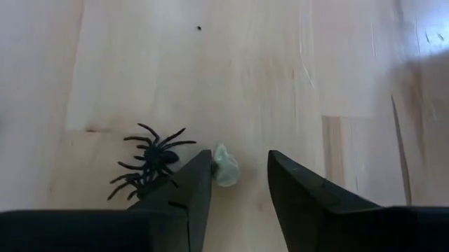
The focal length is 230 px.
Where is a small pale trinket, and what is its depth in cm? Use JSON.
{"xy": [226, 166], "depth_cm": 10.7}
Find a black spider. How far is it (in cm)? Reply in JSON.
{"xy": [151, 160], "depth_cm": 10.8}
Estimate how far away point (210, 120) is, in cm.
11.6
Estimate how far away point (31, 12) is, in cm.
11.8
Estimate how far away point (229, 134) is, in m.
0.116
